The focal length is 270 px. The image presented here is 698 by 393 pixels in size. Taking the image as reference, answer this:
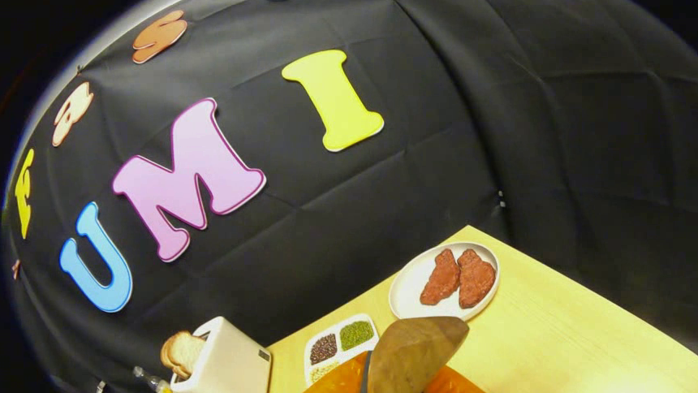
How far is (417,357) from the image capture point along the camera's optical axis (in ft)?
0.247

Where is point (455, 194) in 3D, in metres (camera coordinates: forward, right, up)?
(0.732, 0.317, 0.014)

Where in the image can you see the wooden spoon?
(410, 362)

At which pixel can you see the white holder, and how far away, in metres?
(229, 378), 0.315 metres

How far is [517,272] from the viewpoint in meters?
0.339

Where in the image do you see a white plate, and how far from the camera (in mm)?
(445, 281), 402 mm

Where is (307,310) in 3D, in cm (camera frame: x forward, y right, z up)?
(63.2, -12.3, -34.0)

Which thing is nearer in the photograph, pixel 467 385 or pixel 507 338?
pixel 467 385

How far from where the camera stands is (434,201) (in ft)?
2.347

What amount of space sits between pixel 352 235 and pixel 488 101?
0.594 meters

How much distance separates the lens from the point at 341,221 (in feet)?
2.132

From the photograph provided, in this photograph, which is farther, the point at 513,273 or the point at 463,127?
the point at 463,127

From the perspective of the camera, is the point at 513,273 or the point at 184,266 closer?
the point at 513,273

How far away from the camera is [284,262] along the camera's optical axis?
2.022ft

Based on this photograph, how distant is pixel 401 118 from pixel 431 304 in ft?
1.775

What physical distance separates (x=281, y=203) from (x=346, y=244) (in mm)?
203

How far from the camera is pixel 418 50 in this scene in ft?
2.246

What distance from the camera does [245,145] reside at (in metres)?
0.586

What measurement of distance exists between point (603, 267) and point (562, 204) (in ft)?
0.924

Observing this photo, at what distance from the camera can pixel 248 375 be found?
360 millimetres

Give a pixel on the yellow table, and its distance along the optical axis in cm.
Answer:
[582,346], 15.6 cm
